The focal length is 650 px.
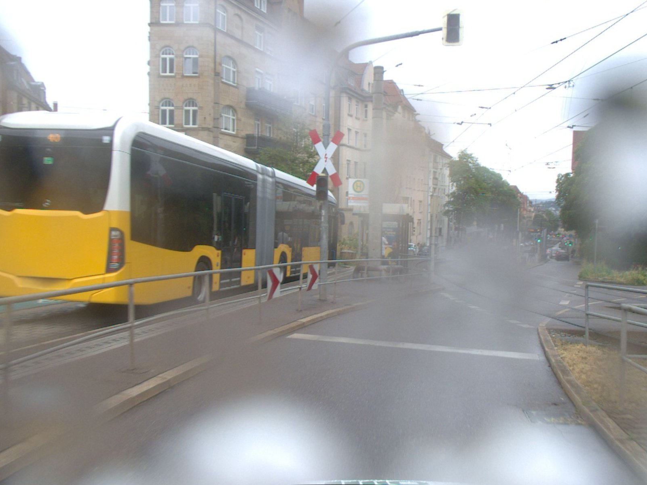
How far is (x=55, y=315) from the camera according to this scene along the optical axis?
482 inches

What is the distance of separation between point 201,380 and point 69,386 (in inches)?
57.8

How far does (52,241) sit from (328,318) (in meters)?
5.13

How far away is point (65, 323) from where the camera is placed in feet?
36.5

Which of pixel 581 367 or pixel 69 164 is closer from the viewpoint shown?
pixel 581 367

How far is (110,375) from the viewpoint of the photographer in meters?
6.62

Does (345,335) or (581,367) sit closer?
(581,367)

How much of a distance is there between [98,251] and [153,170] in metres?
5.83

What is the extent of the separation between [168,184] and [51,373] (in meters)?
9.47

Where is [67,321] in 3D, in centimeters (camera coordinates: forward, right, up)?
(1138, -441, -130)

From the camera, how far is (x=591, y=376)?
25.3 ft

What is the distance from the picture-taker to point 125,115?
10504 millimetres

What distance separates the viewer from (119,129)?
33.6 feet

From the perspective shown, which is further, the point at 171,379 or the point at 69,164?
the point at 69,164

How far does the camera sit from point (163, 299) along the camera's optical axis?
1164cm

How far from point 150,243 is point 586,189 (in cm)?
6483

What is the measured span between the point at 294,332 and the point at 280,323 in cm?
48

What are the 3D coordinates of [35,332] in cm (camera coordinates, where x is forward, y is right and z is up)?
(1023, -445, -133)

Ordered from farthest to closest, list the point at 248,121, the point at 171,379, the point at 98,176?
the point at 248,121
the point at 98,176
the point at 171,379

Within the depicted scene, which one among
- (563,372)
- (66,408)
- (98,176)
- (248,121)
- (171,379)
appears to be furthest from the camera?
(248,121)

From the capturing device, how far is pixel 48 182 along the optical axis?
34.0ft

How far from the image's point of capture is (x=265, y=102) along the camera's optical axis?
5035 cm

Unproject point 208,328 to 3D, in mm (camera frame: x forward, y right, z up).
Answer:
(10021, -1762, -1250)
